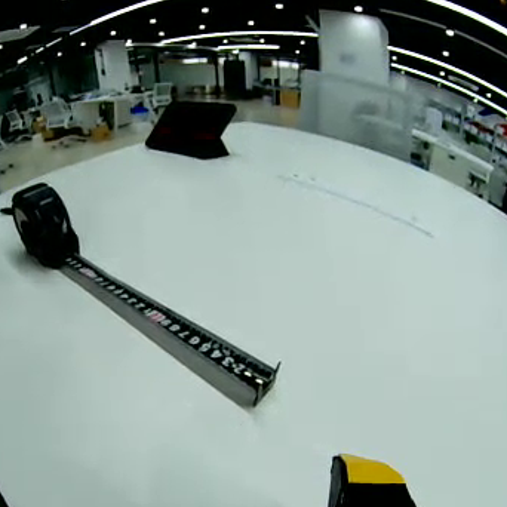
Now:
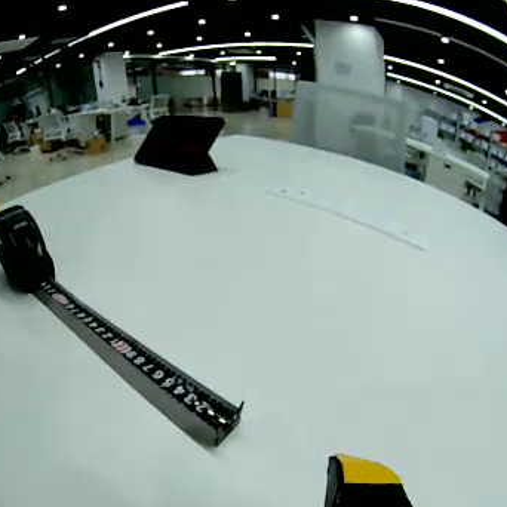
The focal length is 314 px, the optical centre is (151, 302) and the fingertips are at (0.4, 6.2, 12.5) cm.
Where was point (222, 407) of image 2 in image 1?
[258, 368]
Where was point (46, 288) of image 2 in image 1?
[72, 263]
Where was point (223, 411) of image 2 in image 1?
[260, 372]
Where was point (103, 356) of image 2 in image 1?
[135, 325]
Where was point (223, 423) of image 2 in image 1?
[260, 383]
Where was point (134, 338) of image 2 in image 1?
[166, 308]
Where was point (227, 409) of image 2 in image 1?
[264, 370]
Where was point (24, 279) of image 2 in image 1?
[49, 255]
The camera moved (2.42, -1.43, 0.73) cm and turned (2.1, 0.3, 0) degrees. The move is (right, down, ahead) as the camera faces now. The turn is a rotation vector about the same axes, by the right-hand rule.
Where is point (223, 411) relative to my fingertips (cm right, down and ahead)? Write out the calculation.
In image 1: (260, 372)
Lens distortion: too large to triangulate
Estimated depth ≈ 17.9 cm
Right of the camera ≈ 4.4 cm
Down from the camera ≈ 6.6 cm
Offset = (right, down, depth) − fingertips = (4.4, 6.6, 17.9) − (0.4, 6.2, 12.5) = (4.0, 0.4, 5.4) cm
Between the fingers? no
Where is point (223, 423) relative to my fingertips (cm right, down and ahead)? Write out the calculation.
In image 1: (260, 383)
Lens distortion: too large to triangulate
Estimated depth ≈ 17.3 cm
Right of the camera ≈ 4.2 cm
Down from the camera ≈ 7.2 cm
Offset = (right, down, depth) − fingertips = (4.2, 7.2, 17.3) − (0.4, 6.2, 12.5) = (3.8, 1.0, 4.8) cm
Between the fingers? no
